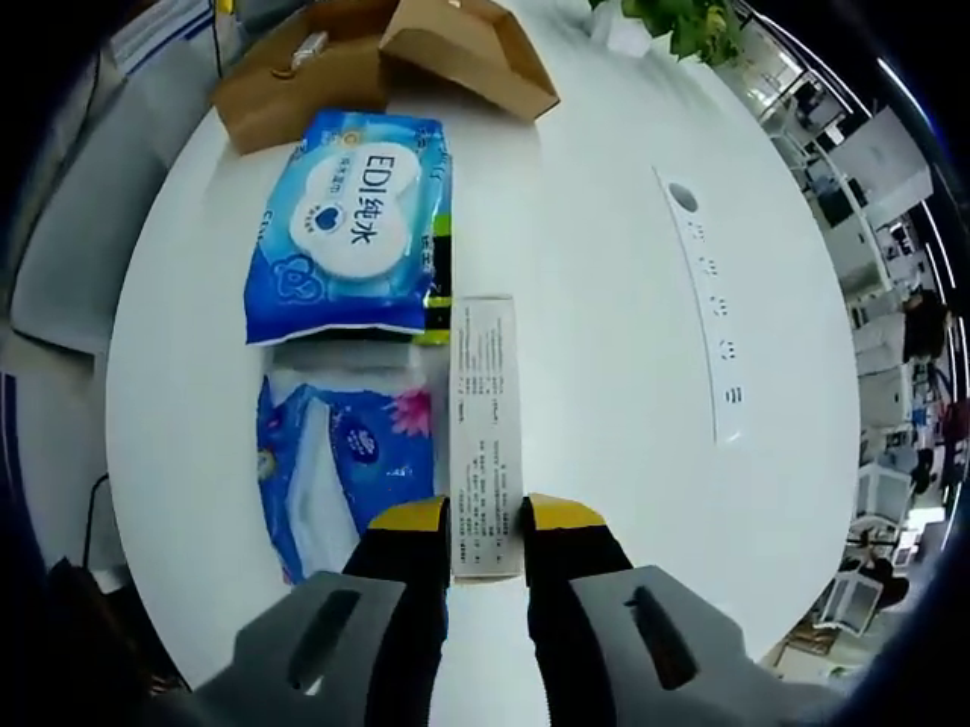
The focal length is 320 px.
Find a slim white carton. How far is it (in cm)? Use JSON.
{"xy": [485, 432], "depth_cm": 11.8}
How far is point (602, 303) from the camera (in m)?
0.218
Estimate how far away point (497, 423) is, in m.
0.119
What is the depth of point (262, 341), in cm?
13.3
